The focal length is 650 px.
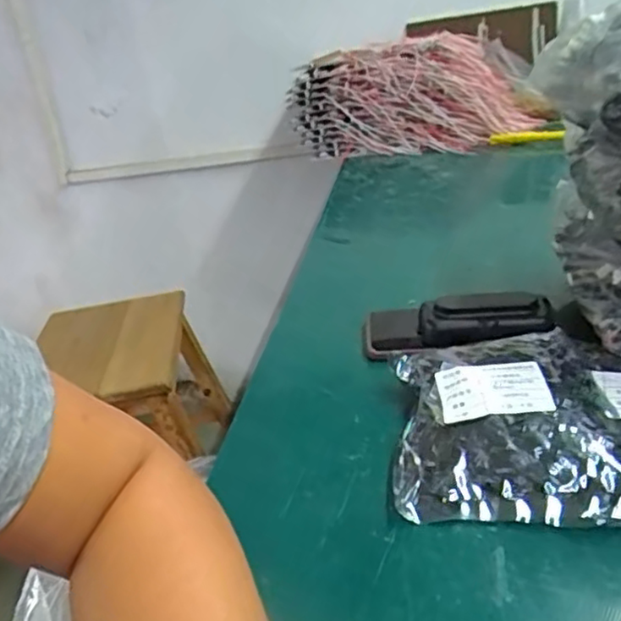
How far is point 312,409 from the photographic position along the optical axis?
1.651 feet

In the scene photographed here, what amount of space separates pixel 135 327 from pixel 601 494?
1116 mm

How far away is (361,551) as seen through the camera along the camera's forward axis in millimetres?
360

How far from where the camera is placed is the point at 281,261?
5.021 ft

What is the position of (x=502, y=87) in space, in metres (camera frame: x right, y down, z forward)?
(0.338, -0.394, 1.155)

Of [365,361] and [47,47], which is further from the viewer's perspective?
[47,47]

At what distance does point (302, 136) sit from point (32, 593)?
94.7cm

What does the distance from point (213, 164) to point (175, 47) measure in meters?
0.257

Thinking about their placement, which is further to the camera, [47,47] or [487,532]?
[47,47]

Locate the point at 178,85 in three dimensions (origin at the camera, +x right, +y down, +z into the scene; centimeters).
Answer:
(-28.3, -48.1, 139.7)

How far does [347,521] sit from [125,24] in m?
1.300

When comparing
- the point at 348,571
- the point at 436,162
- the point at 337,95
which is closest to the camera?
the point at 348,571

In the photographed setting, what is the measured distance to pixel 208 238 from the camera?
1.607 metres

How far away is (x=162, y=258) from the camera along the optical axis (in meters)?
1.658

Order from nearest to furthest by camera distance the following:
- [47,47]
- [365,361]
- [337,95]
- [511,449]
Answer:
[511,449] < [365,361] < [337,95] < [47,47]

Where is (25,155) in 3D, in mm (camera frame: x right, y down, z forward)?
(-695, -379, 1597)

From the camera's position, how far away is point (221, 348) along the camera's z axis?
170.8cm

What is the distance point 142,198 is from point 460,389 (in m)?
1.322

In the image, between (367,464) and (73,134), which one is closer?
(367,464)

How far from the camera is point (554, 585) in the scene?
0.332m

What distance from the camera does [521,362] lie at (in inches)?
17.61

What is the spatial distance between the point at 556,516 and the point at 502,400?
0.263ft

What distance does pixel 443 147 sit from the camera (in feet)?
3.727
